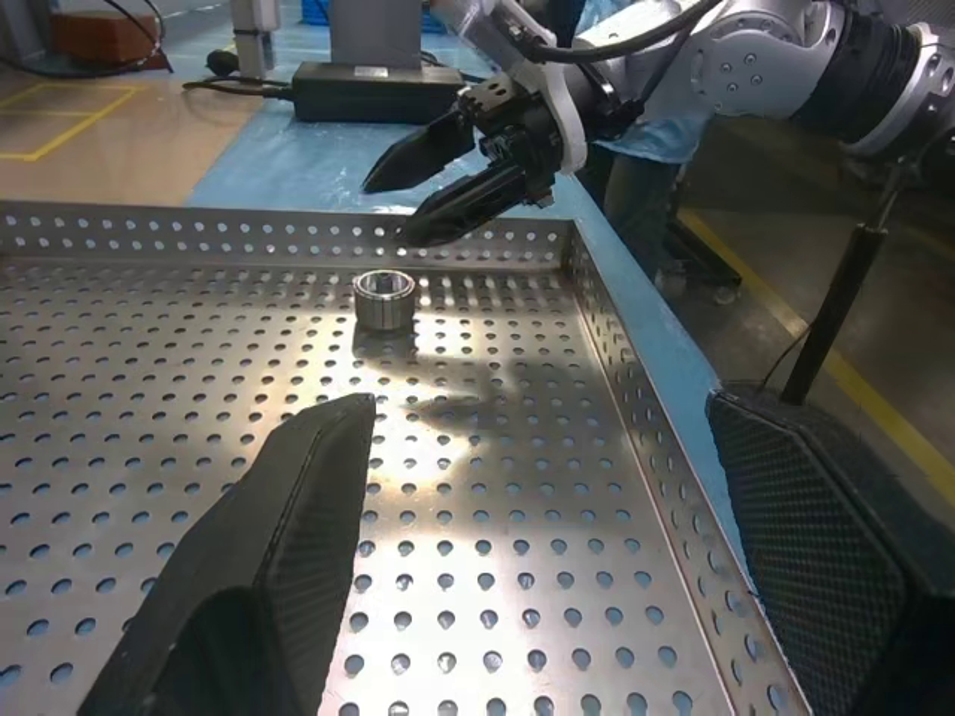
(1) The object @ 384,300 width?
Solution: 33 millimetres
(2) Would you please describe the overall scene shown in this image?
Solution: A perforated metal tray holding a small metallic cylindrical part rests on a blue-covered surface in what appears to be an industrial setting. A robotic arm with a dark two-fingered gripper reaches in from the upper right, while the dark fingers of another gripper frame the foreground. Yellow lines mark the floor in the background.
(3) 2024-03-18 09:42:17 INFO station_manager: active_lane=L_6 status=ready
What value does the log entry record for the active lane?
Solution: The log entry records the active lane as L_6.
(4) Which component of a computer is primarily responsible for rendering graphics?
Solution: The graphics processing unit
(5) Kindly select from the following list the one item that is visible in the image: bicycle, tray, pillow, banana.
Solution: Tray
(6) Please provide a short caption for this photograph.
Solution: Robot workspace with perforated metal tray
